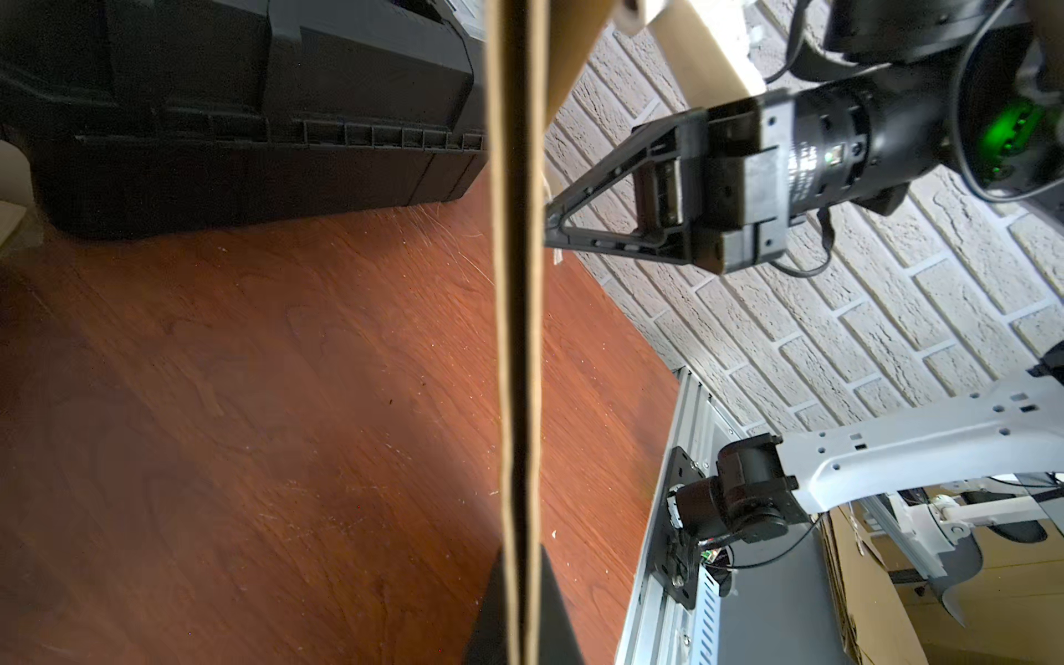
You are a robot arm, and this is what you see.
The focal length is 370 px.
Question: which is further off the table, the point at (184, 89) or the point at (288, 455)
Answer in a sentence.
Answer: The point at (184, 89) is higher.

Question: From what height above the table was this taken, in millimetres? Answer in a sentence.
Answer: The camera is at 294 mm.

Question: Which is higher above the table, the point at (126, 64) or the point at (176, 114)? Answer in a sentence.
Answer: The point at (126, 64) is higher.

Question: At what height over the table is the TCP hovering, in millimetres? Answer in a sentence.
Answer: The drop is 209 mm.

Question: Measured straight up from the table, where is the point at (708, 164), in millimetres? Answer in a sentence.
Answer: It's 270 mm up.

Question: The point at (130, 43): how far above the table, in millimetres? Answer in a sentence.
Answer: It's 141 mm up.

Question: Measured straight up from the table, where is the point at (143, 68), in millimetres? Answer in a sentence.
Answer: It's 131 mm up.

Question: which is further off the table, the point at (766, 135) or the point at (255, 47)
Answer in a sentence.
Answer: The point at (766, 135) is higher.

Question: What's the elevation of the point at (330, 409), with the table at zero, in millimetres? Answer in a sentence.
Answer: It's 0 mm up.

